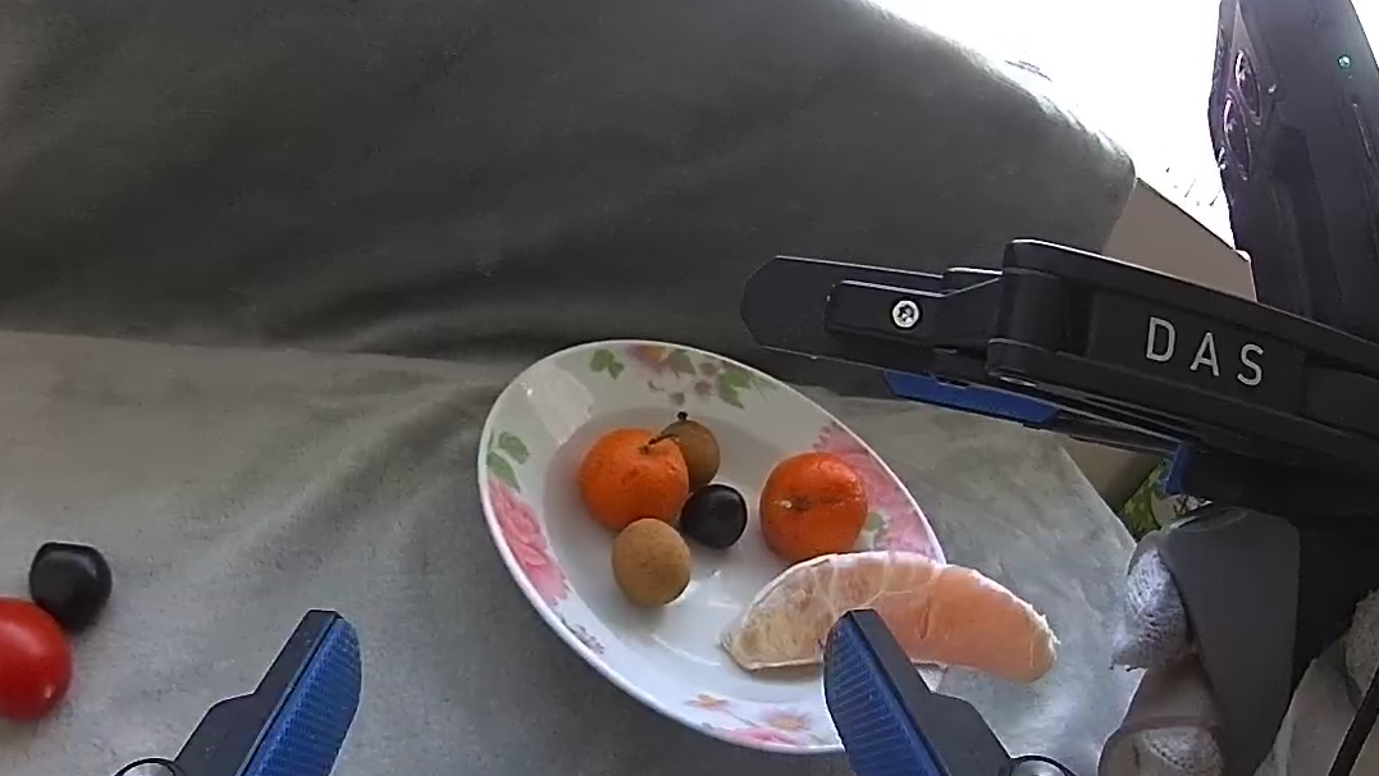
Question: If I poke the left side of the red tomato seen at <14, 663>, as seen in the image, does it move closer to the small brown fruit seen at <654, 566>?
Answer: yes

Question: Splitting the picture with one vertical line so the red tomato seen at <14, 663> and the small brown fruit seen at <654, 566> land on different sides, which side gets the small brown fruit seen at <654, 566>: left or right?
Answer: right

Question: Towing the small brown fruit seen at <654, 566> and the red tomato seen at <14, 663> away from the lens together, is the small brown fruit seen at <654, 566> the trailing one?
Answer: no

